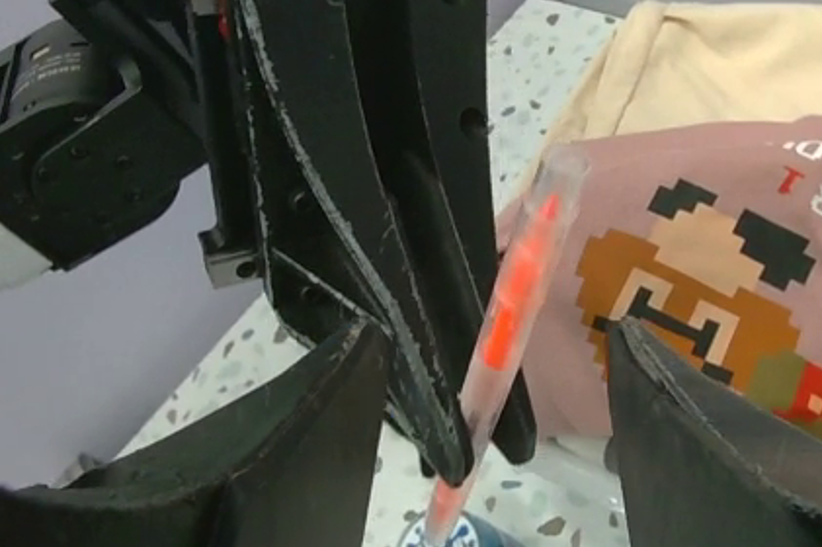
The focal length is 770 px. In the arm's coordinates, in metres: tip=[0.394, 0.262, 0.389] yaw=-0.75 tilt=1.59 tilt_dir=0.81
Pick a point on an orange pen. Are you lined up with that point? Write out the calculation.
Orange pen: at (551, 202)
Where the gripper would land if lowered vertically: (492, 334)
Gap right in the picture ≈ 0.023 m
Gap up in the picture ≈ 0.006 m
Picture right, in the arm's axes = (cos(yaw), sin(yaw)) = (cos(-0.75), sin(-0.75)) = (0.732, -0.682)
Picture up, in the arm's axes = (-sin(yaw), cos(yaw)) = (0.682, 0.732)
Move = gap right · picture right + gap up · picture up = 0.023 · (0.732, -0.682) + 0.006 · (0.682, 0.732) = (0.021, -0.011) m
Goal = tip + move = (0.394, 0.262) + (0.021, -0.011) = (0.415, 0.251) m
Length of the move = √(0.021² + (-0.011)²) = 0.024 m
Lined up (within 0.02 m)? 0.024 ≥ 0.02, so no
